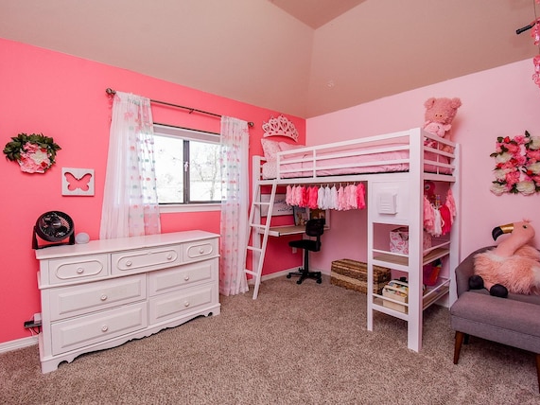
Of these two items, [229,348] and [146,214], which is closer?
[229,348]

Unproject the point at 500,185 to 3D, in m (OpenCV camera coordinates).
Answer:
(2.24, -0.16, 2.66)

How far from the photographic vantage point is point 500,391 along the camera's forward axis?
68.6 inches

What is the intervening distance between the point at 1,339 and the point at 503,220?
4598 millimetres

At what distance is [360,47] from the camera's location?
310 cm

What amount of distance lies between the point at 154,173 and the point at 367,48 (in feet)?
9.02

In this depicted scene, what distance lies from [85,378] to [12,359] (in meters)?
0.75

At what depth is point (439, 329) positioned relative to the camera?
8.25ft

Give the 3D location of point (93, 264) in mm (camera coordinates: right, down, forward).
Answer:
(-1385, 485, 2049)

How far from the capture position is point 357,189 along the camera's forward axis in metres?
2.66

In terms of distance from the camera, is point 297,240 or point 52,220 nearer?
point 52,220

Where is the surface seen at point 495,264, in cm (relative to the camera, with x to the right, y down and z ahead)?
(187, 52, 228)

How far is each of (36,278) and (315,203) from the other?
8.89 ft

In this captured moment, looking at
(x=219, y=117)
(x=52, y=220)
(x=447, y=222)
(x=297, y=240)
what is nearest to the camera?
(x=52, y=220)

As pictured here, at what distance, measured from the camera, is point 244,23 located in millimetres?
2801

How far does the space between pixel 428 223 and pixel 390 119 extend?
167 cm

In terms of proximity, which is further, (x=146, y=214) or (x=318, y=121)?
(x=318, y=121)

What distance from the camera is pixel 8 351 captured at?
6.93ft

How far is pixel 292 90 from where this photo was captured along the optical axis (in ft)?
12.4

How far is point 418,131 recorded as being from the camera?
6.89 ft

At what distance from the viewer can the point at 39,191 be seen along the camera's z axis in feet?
7.33

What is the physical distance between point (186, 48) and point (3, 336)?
120 inches

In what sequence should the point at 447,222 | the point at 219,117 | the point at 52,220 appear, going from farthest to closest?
the point at 219,117 → the point at 447,222 → the point at 52,220
